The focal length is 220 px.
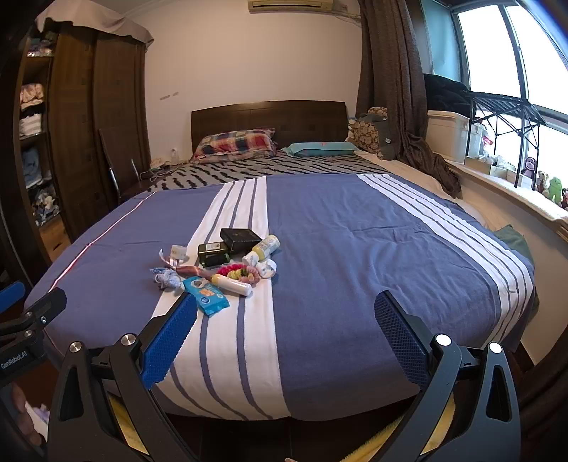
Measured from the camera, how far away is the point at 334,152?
158.6 cm

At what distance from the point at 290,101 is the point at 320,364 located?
2.037 meters

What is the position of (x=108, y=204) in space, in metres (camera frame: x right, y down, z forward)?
(-1.425, -0.243, 1.351)

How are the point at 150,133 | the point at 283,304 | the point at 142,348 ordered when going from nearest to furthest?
the point at 142,348, the point at 283,304, the point at 150,133

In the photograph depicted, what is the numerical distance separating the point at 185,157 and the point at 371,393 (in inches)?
90.09

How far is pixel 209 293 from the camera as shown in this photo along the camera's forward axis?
0.317 meters

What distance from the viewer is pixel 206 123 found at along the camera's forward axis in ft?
5.820

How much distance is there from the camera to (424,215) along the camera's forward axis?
59.6cm

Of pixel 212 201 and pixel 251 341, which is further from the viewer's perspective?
pixel 212 201

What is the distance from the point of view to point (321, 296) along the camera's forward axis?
0.322 m

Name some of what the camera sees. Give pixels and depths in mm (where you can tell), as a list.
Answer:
- small yellow bottle (265, 247): 422 mm
- rack (504, 107)
- crumpled blue wrapper (167, 277): 346 mm
- yellow-capped tube (233, 284): 329 mm
- blue wipes packet (207, 294): 315 mm
- curtain (398, 89): 1149 mm

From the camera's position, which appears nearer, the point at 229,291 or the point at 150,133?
the point at 229,291

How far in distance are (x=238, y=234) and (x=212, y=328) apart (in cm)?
21.9

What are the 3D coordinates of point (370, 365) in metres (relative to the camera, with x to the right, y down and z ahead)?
(0.117, 0.176, 0.240)

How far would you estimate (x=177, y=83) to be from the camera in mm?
1607

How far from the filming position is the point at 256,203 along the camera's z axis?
2.326 feet

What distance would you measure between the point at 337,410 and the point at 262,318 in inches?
7.95

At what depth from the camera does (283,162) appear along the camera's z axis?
4.516 ft
